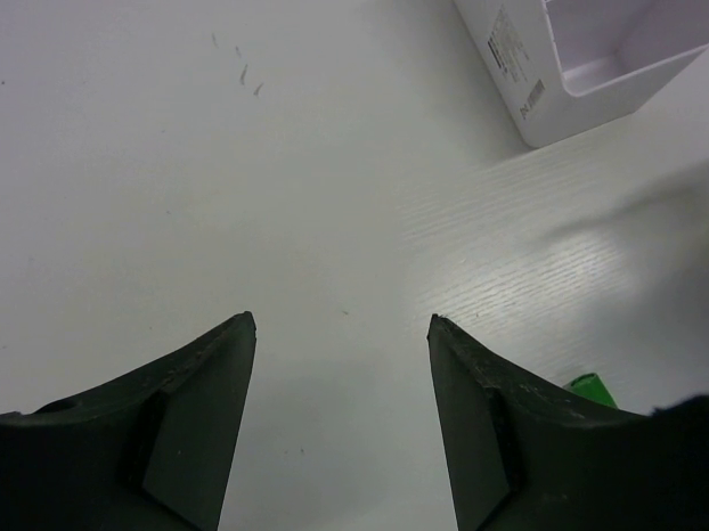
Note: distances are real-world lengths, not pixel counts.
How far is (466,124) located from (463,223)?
0.244 feet

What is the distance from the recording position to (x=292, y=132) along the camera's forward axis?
329mm

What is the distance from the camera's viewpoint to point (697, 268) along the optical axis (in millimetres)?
290

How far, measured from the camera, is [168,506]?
0.09 metres

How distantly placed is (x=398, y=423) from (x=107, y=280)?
8.85 inches

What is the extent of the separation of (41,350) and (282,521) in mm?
203

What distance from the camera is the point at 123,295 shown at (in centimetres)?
31.4

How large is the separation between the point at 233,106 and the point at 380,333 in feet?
0.66

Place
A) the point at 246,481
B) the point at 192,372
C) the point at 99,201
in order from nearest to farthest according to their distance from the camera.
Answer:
the point at 192,372, the point at 246,481, the point at 99,201

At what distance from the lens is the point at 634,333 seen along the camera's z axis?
285 millimetres

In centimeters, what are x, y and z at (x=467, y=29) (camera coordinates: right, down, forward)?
(8.6, -17.9, 33.5)

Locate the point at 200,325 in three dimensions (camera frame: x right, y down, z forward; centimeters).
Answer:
(-10.6, 4.1, 30.7)

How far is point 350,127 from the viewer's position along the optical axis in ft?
1.07

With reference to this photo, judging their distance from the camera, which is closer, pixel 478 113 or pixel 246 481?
pixel 246 481

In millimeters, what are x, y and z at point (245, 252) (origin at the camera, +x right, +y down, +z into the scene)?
(-76, -9, 314)

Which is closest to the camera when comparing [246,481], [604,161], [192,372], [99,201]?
[192,372]

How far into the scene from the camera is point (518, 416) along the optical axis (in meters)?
0.07

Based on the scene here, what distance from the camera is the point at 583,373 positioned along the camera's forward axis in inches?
11.14

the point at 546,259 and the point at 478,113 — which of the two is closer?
the point at 546,259

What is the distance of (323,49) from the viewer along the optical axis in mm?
340

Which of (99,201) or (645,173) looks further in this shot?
(99,201)

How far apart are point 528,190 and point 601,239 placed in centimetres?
5.9

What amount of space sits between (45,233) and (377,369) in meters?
0.26
